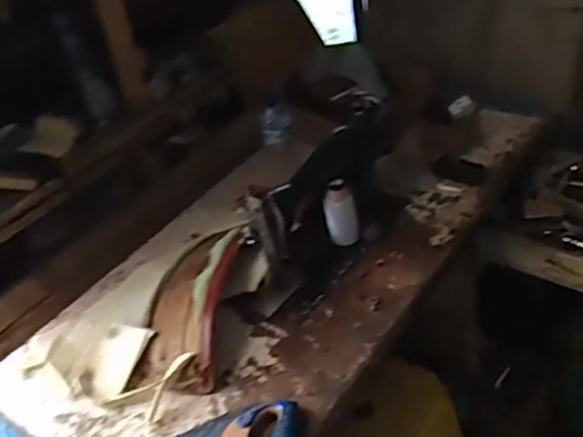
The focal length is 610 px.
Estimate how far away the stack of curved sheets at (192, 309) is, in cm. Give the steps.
Opposite edges: (216, 233), (185, 392)
Physical size ≈ 27.2 cm
Apparent size = √((216 − 185)² + (392 − 233)²) = 162 px
Distance = focal length × physical size / apparent size = 610 × 27.2 / 162 = 102.4 cm
